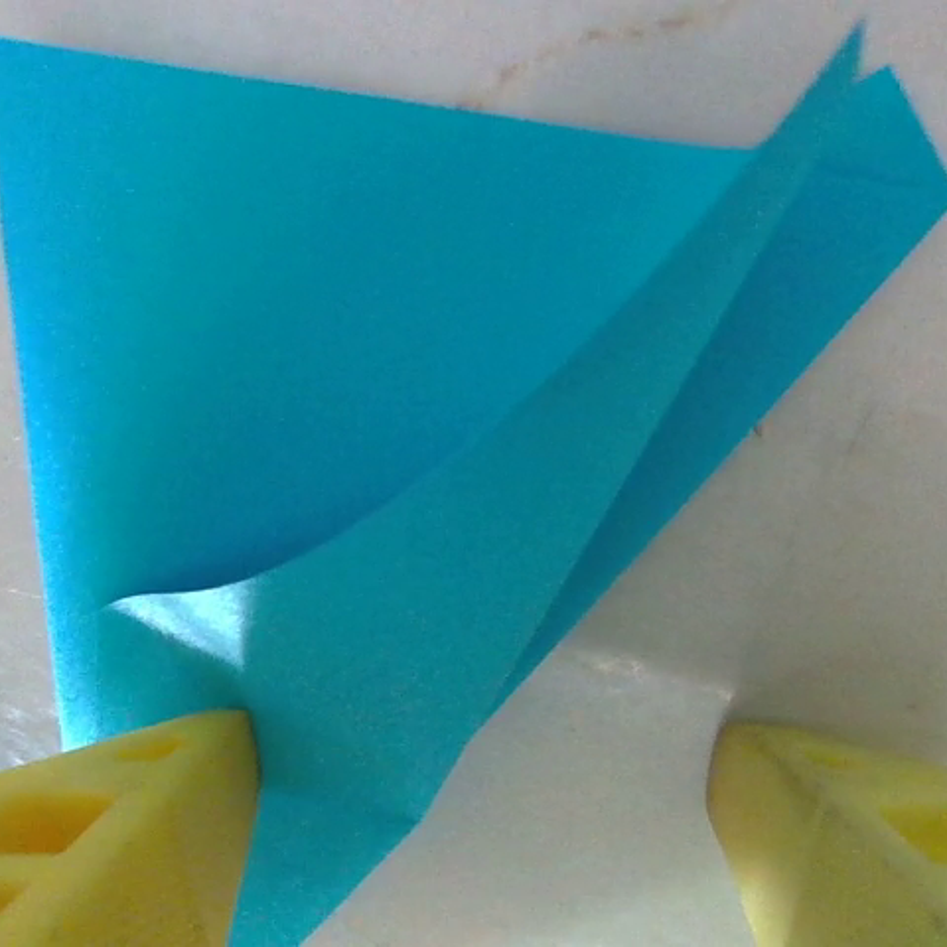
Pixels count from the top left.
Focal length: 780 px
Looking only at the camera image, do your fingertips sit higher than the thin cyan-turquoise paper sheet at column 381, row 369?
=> No.
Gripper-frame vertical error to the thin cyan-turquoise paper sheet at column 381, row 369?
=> Nudge it 47 millimetres up.
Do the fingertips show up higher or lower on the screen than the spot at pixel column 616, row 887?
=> In the shot, the fingertips appear higher than the spot at pixel column 616, row 887.
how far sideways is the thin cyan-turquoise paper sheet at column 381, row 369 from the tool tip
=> That's 12 millimetres to the left.
